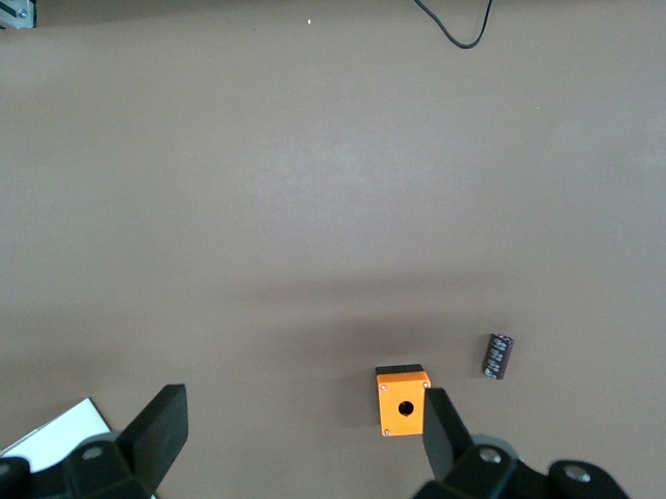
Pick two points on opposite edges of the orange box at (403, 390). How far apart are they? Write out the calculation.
True span ≈ 9.4 cm
Opposite edges: (402, 366), (407, 434)
Span in pixels = √((407 − 402)² + (434 − 366)²) = 68 px
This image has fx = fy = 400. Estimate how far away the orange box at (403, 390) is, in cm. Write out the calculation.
Depth = focal length × true span / span in pixels = 400 × 9.4 / 68 = 55.3 cm
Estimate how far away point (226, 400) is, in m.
0.63
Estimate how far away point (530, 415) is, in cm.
61.9
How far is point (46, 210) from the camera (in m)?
0.61
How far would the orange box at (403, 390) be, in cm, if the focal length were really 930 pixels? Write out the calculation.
Depth = focal length × true span / span in pixels = 930 × 9.4 / 68 = 128.6 cm
